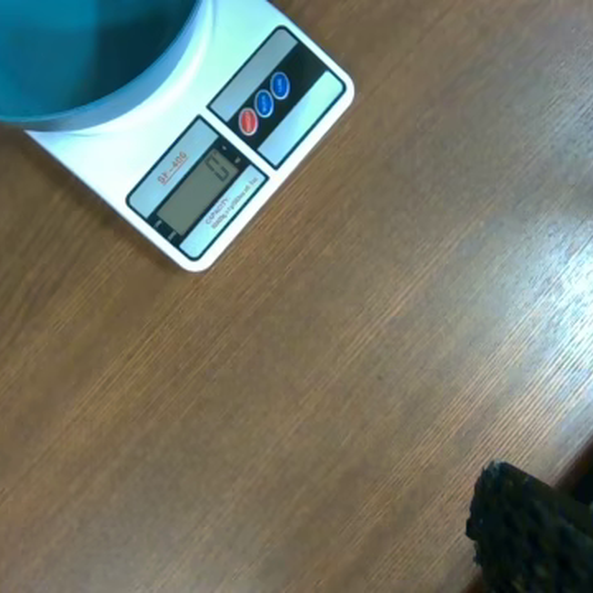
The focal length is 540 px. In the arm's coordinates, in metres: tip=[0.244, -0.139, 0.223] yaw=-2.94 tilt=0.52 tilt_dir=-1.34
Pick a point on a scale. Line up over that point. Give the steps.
Scale: pixel (186, 163)
Where the gripper would land: (238, 378)
Error right in the image ≈ -0.030 m
Error up in the image ≈ 0.127 m
Image right, in the arm's axes = (cos(yaw), sin(yaw)) = (cos(-2.94), sin(-2.94)) = (-0.980, -0.200)
Image up, in the arm's axes = (-sin(yaw), cos(yaw)) = (0.200, -0.980)
Move = error right * image right + error up * image up = -0.030 * (-0.980, -0.200) + 0.127 * (0.200, -0.980) = (0.055, -0.118) m
Goal = tip + move = (0.244, -0.139) + (0.055, -0.118) = (0.299, -0.257) m
Length of the move = sqrt(0.055^2 + (-0.118)^2) = 0.130 m
Already lined up (within 0.02 m)? 0.130 >= 0.02, so no
